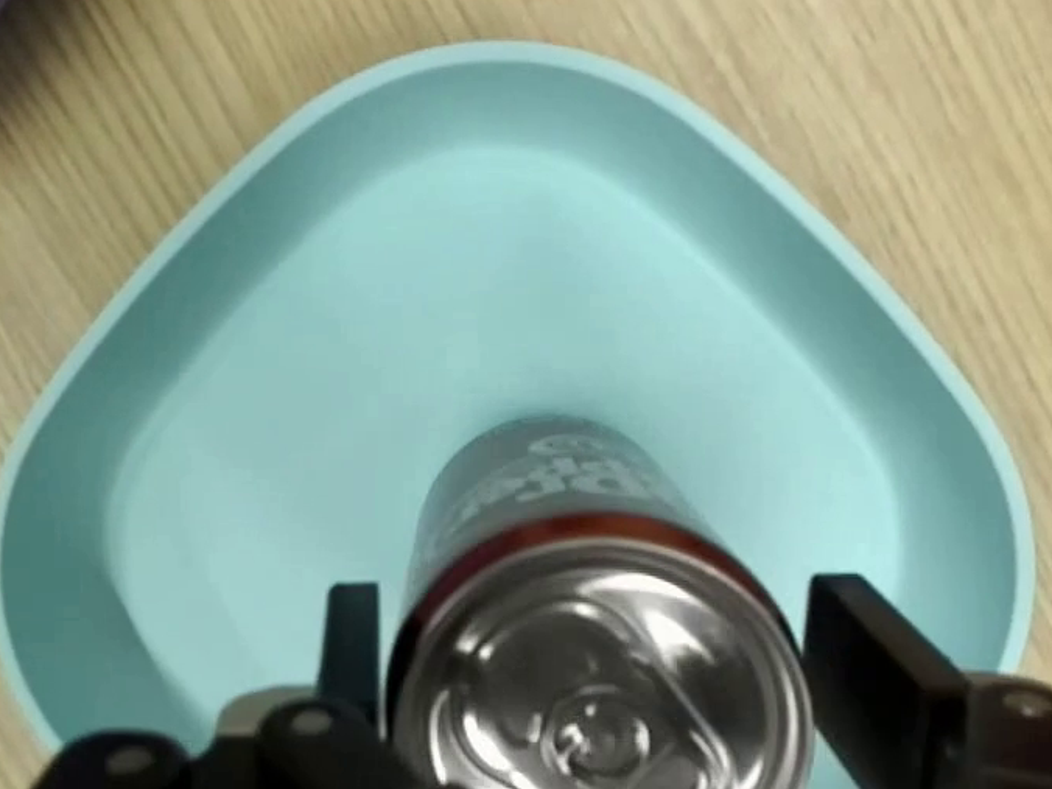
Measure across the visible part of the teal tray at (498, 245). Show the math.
True size ≈ 17.3 cm
Edges: (23, 424), (929, 338)
Size in pixels = √((929 - 23)² + (424 - 338)²) = 910 px
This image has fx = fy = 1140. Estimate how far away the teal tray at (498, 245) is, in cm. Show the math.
Depth = focal length · true size / size in pixels = 1140 · 17.3 / 910 = 21.7 cm
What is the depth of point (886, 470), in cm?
24.0
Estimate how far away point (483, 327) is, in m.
0.240
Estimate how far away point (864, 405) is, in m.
0.234
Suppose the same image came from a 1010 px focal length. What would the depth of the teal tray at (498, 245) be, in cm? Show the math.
Depth = focal length · true size / size in pixels = 1010 · 17.3 / 910 = 19.2 cm
